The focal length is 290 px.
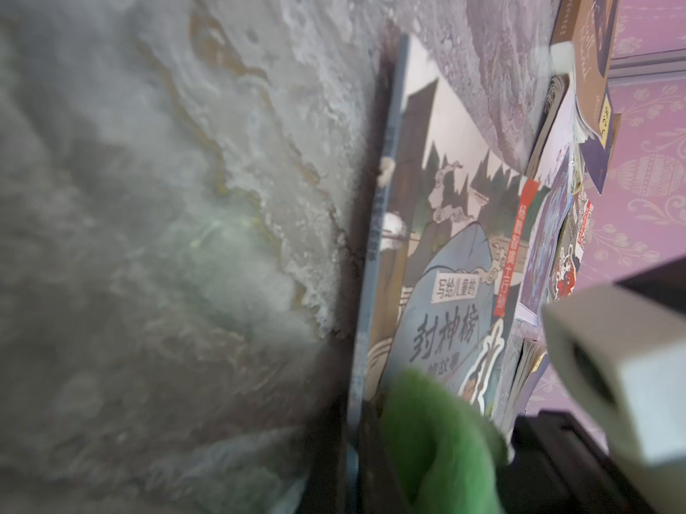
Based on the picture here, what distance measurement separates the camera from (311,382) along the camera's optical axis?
0.086 metres

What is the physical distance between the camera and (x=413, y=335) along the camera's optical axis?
0.112m

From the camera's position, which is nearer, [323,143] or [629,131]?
[323,143]

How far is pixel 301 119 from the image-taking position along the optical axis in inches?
2.55

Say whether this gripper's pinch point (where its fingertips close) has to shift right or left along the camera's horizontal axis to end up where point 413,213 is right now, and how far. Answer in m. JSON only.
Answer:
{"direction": "right", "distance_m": 0.020}

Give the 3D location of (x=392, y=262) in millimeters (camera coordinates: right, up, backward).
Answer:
(16, -2, -93)

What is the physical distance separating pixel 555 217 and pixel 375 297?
399 millimetres

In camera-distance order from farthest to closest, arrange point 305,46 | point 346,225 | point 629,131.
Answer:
point 629,131 > point 346,225 > point 305,46

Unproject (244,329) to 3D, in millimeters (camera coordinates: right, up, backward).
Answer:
(-22, -15, -65)

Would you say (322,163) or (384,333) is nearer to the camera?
(322,163)

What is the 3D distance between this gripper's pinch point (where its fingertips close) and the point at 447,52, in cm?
12.5

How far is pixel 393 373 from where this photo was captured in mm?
106

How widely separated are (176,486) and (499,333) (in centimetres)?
21.9

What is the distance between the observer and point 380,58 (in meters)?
0.079

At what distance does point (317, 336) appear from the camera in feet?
0.274

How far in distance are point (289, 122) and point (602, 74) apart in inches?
15.40

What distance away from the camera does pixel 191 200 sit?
2.05 inches

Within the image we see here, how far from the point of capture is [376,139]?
3.33 inches

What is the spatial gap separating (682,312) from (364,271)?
3.10 inches

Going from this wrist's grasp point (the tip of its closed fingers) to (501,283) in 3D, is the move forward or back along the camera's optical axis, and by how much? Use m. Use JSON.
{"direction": "forward", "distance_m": 0.098}

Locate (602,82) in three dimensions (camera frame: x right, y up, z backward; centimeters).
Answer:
(27.5, 17.3, -29.0)

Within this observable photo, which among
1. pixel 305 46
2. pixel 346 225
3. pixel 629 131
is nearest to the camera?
pixel 305 46

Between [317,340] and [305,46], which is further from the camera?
[317,340]

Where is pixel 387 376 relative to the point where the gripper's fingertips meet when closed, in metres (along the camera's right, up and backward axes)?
(0.012, 0.009, -0.007)

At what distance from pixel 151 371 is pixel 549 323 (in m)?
0.106

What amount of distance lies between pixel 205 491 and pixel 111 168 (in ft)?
0.216

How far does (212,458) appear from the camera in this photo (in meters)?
0.066
